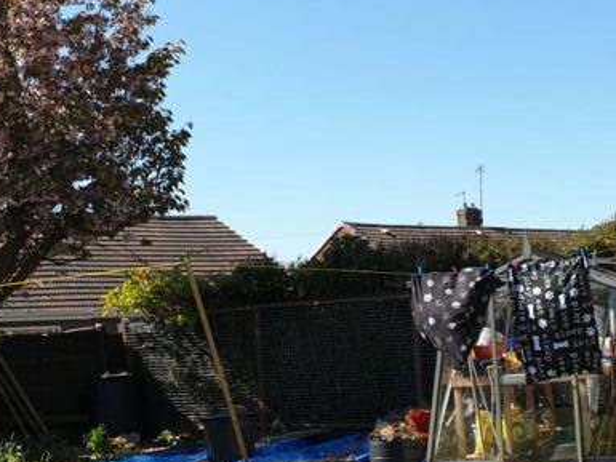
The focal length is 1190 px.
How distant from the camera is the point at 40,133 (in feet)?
55.2

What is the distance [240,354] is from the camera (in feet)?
58.7

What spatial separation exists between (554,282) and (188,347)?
26.9 ft

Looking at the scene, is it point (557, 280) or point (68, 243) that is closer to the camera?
point (557, 280)

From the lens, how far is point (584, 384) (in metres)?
12.1

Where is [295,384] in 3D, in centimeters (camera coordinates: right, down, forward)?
(-18, 223, 1715)

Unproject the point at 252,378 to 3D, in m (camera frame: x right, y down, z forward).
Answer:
(-0.83, 2.20, 17.72)

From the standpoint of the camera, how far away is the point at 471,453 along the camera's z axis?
12.7 metres

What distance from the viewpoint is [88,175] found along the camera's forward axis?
17.3 metres

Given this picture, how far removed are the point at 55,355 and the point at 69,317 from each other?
5.34 meters

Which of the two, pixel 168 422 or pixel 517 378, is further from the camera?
pixel 168 422

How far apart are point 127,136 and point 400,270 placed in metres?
4.63

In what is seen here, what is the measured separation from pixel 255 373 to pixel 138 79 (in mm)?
4679

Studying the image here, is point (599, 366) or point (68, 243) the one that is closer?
point (599, 366)

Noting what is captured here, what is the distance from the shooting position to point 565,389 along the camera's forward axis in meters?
12.2

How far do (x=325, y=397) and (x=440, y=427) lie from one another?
13.7 ft

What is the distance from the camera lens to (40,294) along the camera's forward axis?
26157 millimetres

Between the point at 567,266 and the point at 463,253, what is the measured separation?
4.23 m

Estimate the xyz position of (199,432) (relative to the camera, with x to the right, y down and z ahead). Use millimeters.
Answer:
(-1682, 3139, 18476)

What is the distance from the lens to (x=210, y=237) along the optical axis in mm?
30744

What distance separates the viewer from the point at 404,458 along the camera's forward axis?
12.9 m
